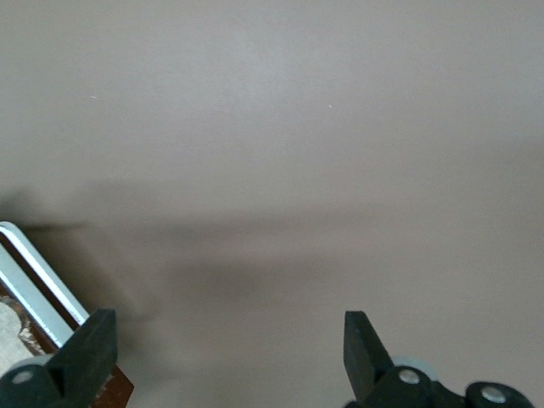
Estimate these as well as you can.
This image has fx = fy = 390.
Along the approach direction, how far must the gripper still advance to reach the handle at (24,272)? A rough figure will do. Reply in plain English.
Approximately 246 millimeters.

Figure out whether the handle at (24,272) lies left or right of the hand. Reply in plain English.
Left!

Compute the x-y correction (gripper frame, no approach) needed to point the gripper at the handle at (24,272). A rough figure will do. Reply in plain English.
It's 240 millimeters left and 97 millimeters down.

